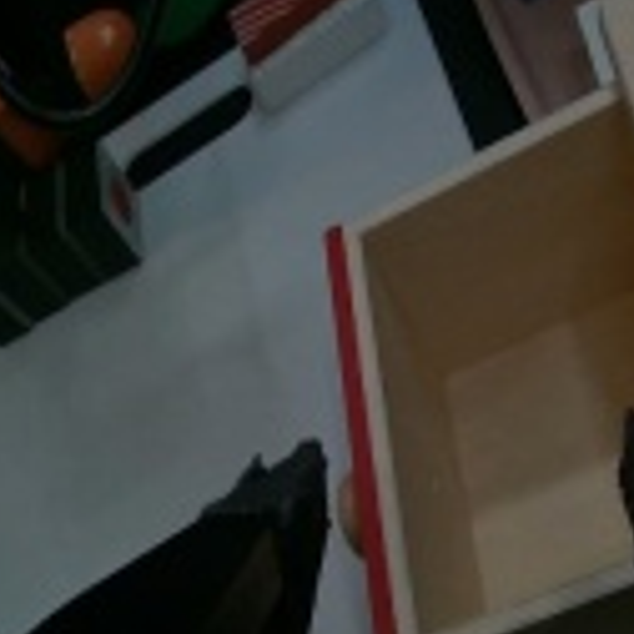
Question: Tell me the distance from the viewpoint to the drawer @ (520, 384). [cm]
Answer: 28.5cm

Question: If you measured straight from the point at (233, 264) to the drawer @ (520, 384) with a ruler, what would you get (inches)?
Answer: 6.0in

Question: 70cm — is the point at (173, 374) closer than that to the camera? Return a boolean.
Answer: True

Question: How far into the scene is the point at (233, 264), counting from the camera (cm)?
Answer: 38.0cm

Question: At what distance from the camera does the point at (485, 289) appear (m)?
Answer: 0.266m

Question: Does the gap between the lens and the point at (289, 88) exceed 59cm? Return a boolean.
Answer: False

